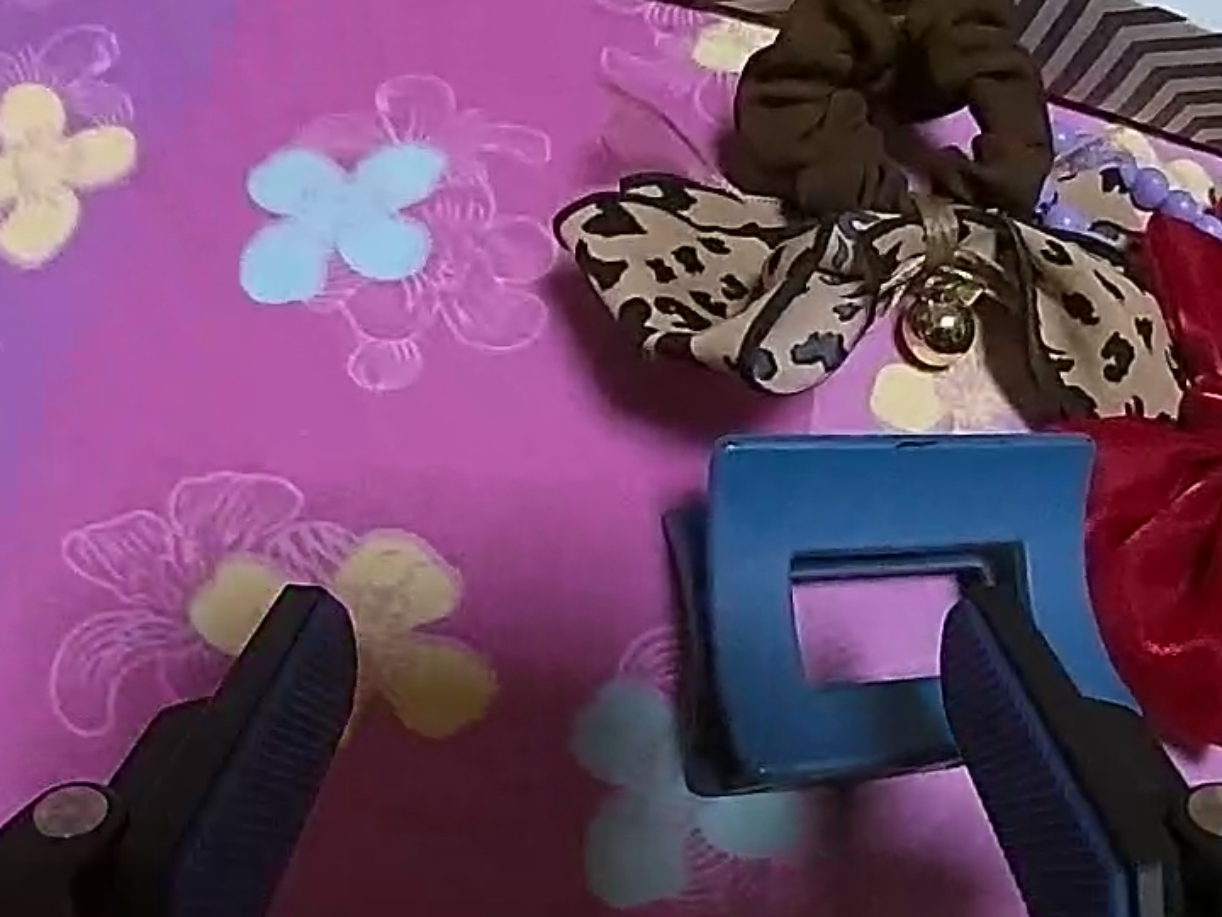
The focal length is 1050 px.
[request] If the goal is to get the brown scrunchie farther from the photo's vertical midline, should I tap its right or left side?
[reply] left
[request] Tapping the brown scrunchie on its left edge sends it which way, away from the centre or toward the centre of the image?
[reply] away from the centre
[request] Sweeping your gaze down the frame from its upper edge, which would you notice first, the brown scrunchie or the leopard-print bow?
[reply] the brown scrunchie
